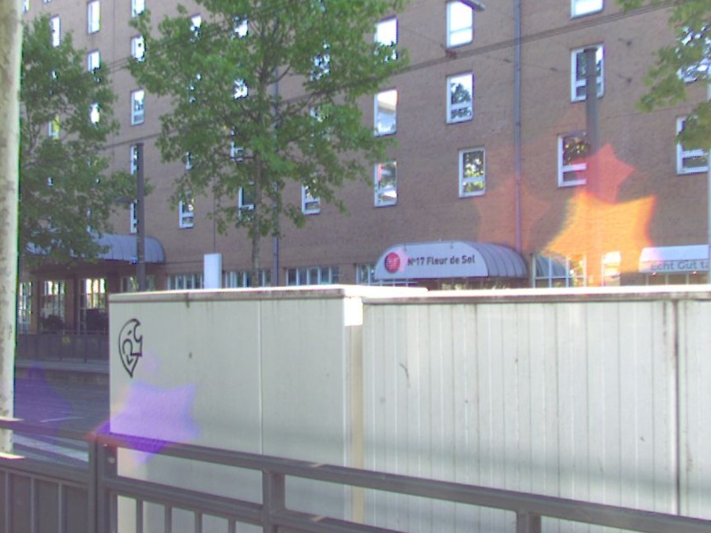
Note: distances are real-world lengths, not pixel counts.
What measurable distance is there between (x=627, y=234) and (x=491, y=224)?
4846mm

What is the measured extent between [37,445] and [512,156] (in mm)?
24764

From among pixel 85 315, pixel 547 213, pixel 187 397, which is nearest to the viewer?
pixel 187 397

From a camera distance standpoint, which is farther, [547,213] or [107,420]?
[547,213]

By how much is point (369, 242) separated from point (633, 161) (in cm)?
1067

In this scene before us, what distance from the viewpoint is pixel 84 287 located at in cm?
4783

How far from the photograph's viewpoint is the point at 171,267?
43070 mm

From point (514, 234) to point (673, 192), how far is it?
545 cm

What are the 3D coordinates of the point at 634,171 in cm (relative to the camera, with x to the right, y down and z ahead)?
(877, -293, 2938)

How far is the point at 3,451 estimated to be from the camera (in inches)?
365

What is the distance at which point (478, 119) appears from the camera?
32.9m

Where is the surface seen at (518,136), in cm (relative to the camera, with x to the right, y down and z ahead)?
(561, -439, 3191)

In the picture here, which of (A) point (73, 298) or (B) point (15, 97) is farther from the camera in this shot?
(A) point (73, 298)

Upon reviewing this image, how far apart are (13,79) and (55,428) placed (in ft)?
31.9

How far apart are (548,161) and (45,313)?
3152cm

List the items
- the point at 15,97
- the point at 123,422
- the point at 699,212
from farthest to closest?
the point at 699,212
the point at 123,422
the point at 15,97

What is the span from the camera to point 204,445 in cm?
1117

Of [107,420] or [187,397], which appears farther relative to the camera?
[187,397]

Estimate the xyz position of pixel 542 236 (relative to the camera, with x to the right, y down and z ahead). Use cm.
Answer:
(629, -97, 3120)

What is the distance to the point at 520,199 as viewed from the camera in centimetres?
3168

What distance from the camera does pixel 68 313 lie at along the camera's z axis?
48043 mm

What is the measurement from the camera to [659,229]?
1135 inches

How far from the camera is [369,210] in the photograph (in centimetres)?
3576
